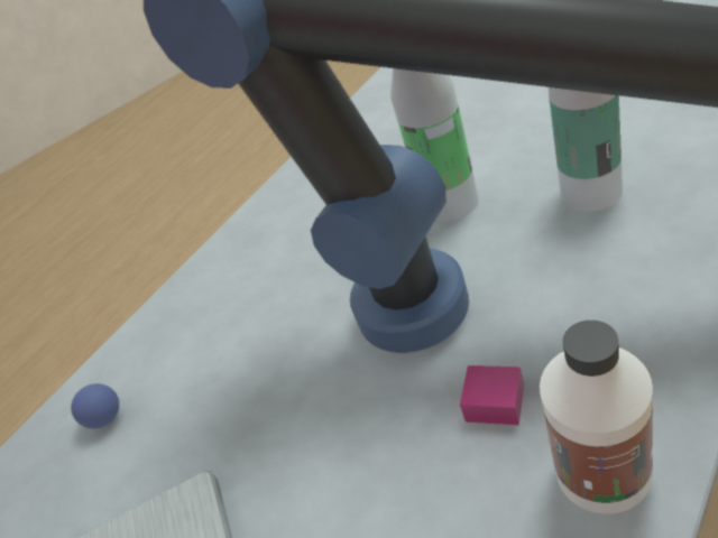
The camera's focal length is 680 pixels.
[INFO] depth of the block seen at x=493, y=395: 50.2 centimeters
[INFO] camera range to the ball seen at x=94, y=406: 60.7 centimeters
[INFO] farther of the spot at pixel x=576, y=251 and the bottle seen at x=599, y=419: the spot at pixel x=576, y=251
[INFO] the ball seen at x=94, y=406 distance from the bottle seen at x=599, y=419: 43.3 centimeters
[INFO] the spot at pixel x=587, y=388 vs the spot at pixel x=224, y=126 closest: the spot at pixel x=587, y=388
[INFO] lens-to-spot at pixel x=604, y=388 distance: 36.9 centimeters
[INFO] the spot at pixel x=564, y=343 camera distance: 37.2 centimeters
